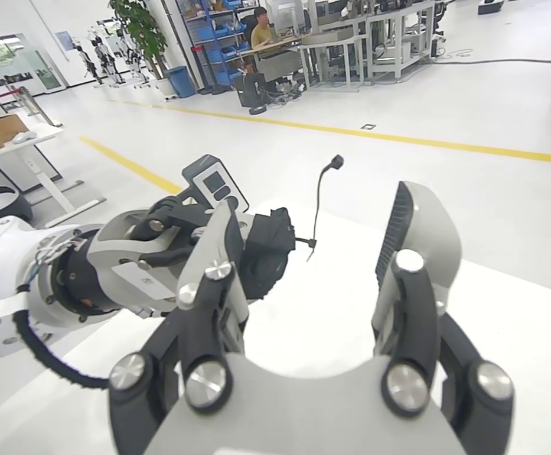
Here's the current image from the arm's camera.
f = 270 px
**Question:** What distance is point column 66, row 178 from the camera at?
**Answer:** Around 321.4 centimeters.

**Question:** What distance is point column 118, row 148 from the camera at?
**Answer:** Around 368.2 centimeters.

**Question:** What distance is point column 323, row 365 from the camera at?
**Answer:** Around 35.9 centimeters.

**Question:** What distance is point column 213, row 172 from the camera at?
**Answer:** Around 25.8 centimeters.

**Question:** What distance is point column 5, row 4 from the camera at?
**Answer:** Around 507.9 centimeters.

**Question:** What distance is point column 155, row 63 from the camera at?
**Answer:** Around 501.6 centimeters.

